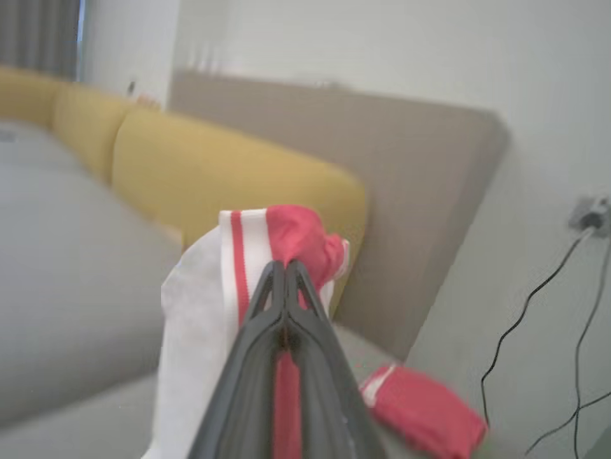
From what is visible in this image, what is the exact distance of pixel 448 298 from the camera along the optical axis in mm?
990

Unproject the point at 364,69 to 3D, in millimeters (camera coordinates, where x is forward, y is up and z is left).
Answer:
(1066, 532, -195)

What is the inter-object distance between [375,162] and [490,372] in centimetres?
71.6

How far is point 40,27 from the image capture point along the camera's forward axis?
2.486 meters

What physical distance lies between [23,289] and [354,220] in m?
0.673

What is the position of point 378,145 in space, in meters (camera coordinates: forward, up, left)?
(0.837, 0.221, -0.189)

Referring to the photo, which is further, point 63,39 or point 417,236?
point 63,39

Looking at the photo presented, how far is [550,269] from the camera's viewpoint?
0.826 metres

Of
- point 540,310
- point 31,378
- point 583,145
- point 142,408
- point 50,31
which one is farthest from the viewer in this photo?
point 50,31

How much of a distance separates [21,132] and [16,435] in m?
1.544

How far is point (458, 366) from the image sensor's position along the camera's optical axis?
0.980m

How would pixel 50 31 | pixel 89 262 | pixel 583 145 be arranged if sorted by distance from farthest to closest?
pixel 50 31 > pixel 583 145 > pixel 89 262

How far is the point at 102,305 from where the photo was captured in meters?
0.487

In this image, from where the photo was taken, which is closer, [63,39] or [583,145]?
[583,145]

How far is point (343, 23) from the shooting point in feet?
3.636

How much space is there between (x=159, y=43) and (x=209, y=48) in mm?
313

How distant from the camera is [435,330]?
3.345ft

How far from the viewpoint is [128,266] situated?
1.953 ft

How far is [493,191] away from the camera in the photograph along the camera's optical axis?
86.8 cm

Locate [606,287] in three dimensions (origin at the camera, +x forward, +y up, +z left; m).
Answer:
(0.732, -0.134, -0.699)

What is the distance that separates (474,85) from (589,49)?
0.246 metres

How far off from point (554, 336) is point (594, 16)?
76.3 cm

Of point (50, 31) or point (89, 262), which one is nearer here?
point (89, 262)
